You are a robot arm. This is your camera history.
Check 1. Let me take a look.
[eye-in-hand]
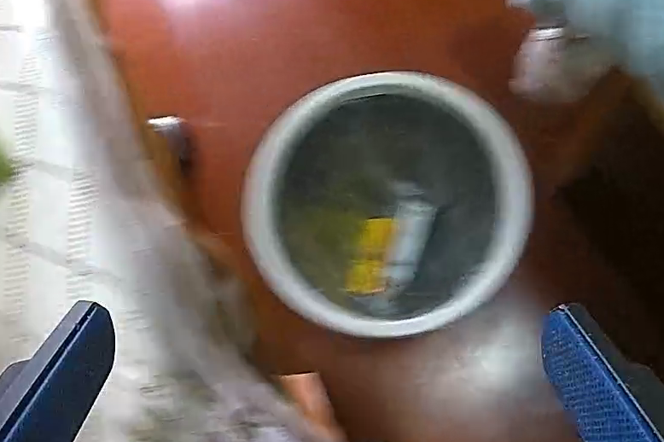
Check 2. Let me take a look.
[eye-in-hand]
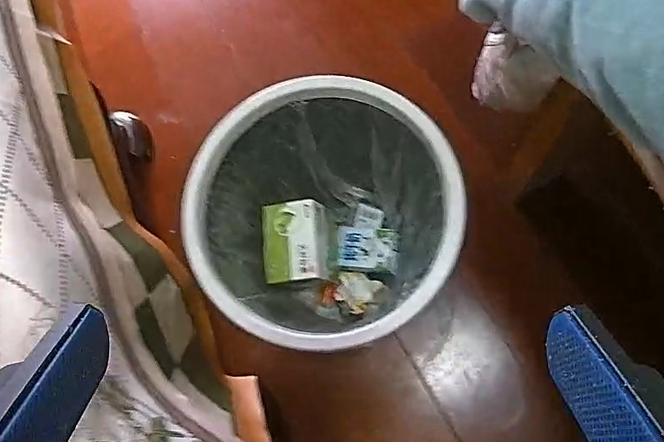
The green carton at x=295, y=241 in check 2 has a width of 7.3 centimetres.
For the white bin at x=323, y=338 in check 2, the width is 25.3 centimetres.
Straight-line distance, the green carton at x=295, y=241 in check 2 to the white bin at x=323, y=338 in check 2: 16.0 centimetres.
